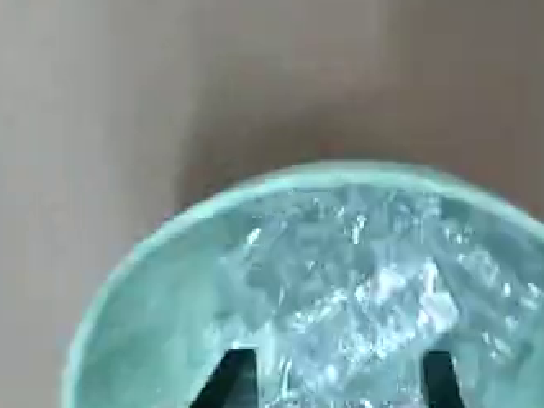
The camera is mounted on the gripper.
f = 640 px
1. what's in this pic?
A blurry wrist-camera view of a pale green round container holding clear, shiny, crinkled-looking material, with two dark gripper tips at the bottom edge.
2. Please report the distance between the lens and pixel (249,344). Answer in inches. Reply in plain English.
7.0 inches or so.
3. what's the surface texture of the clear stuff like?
It looks crinkled and glossy, with lots of scattered bright highlights.
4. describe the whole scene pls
A pale mint-green round container sits on a plain brownish-grey surface, partly cut off by the frame. Inside is a pile of transparent, shiny material, mostly toward the middle and right. Two black gripper tips poke in from the bottom, and the whole image is blurry.
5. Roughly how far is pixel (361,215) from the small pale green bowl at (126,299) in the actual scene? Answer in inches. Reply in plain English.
Roughly 2.5 inches.
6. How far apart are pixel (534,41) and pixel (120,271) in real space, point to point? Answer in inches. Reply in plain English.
Looks like 4.9 inches.
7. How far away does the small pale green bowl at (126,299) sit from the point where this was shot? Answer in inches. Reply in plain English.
I'd say 6.5 inches.
